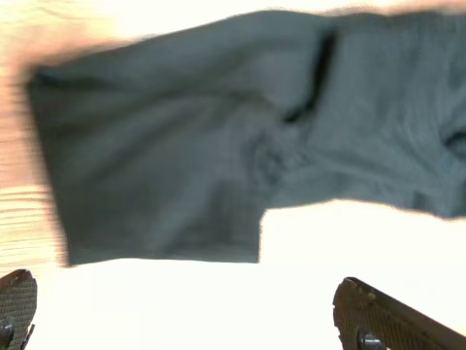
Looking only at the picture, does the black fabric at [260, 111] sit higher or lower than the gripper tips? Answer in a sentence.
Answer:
In the picture, the black fabric at [260, 111] appears higher than the gripper tips.
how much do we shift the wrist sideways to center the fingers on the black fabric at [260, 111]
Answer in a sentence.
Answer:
I'd say 6.2cm right.
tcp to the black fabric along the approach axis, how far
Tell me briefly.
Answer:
Approx. 19.2cm.
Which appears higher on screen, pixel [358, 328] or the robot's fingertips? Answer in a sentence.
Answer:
The robot's fingertips are higher in the photo.
